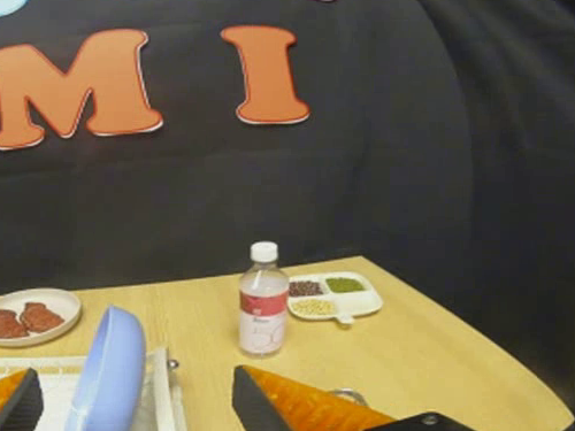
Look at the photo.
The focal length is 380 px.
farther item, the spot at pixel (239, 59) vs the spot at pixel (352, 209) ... the spot at pixel (352, 209)
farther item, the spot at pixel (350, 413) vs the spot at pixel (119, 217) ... the spot at pixel (119, 217)
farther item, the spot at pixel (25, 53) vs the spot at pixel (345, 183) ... the spot at pixel (345, 183)
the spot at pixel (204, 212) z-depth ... 696mm
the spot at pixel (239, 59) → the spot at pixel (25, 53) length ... 398mm
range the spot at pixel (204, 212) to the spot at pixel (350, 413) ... 624mm
